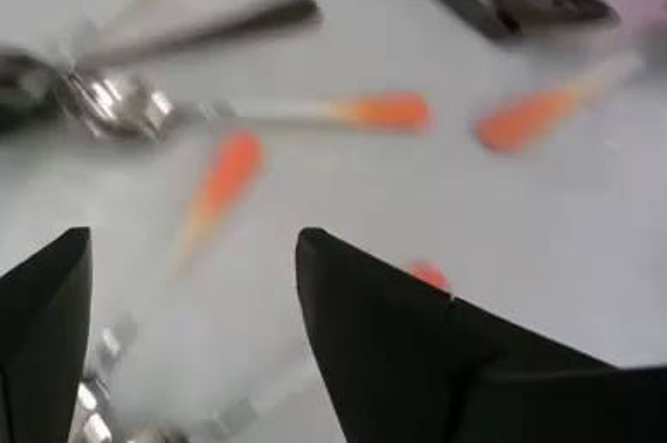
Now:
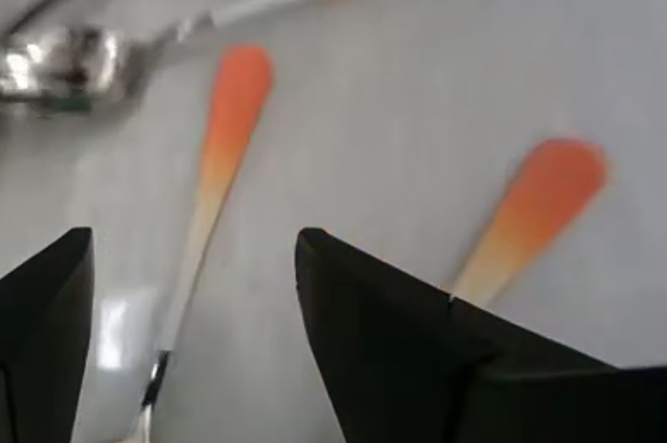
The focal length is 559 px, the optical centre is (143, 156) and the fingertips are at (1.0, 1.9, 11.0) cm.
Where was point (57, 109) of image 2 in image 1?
[110, 132]
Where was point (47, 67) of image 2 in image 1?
[113, 102]
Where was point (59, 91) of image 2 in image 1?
[117, 121]
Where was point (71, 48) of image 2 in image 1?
[128, 92]
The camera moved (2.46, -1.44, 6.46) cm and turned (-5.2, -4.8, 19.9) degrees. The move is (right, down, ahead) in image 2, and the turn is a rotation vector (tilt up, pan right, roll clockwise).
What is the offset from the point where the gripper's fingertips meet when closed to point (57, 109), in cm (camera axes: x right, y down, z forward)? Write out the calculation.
Same point in image 1: (110, 132)
Lens distortion: small
Without the rotation = (110, 132) rotated by (5.2, 4.8, -19.9) degrees = (141, 87)
Parallax in x = 141 − 57 = 84 px
Pixels from centre = 141 − 143 = -2 px
Depth = (focal length × move right − pixels from centre × move ahead) ÷ parallax = (559 × 2.46 − (-2) × 6.46) ÷ 84 = (1375.14 − (-12.92)) ÷ 84 = 1388.06 ÷ 84 = 16.5 cm
Right of the camera = (x − centre x) × depth ÷ focal length = (57 − 143) × 16.5 ÷ 559 = -2.5 cm
Down from the camera = (y − centre y) × depth ÷ focal length = (109 − 156) × 16.5 ÷ 559 = -1.4 cm
Offset = (right, down, depth) − fingertips = (-2.5, -1.4, 16.5) − (1.0, 1.9, 11.0) = (-3.5, -3.3, 5.5) cm
Between the fingers? no
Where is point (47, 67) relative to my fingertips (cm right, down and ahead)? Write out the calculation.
Same point in image 1: (113, 102)
Lens distortion: small
Without the rotation = (113, 102) rotated by (5.2, 4.8, -19.9) degrees = (133, 57)
Parallax in x = 133 − 47 = 86 px
Pixels from centre = 133 − 143 = -10 px
Depth = (focal length × move right − pixels from centre × move ahead) ÷ parallax = (559 × 2.46 − (-10) × 6.46) ÷ 86 = (1375.14 − (-64.6)) ÷ 86 = 1439.74 ÷ 86 = 16.7 cm
Right of the camera = (x − centre x) × depth ÷ focal length = (47 − 143) × 16.7 ÷ 559 = -2.9 cm
Down from the camera = (y − centre y) × depth ÷ focal length = (67 − 156) × 16.7 ÷ 559 = -2.7 cm
Offset = (right, down, depth) − fingertips = (-2.9, -2.7, 16.7) − (1.0, 1.9, 11.0) = (-3.9, -4.6, 5.7) cm
Between the fingers? no
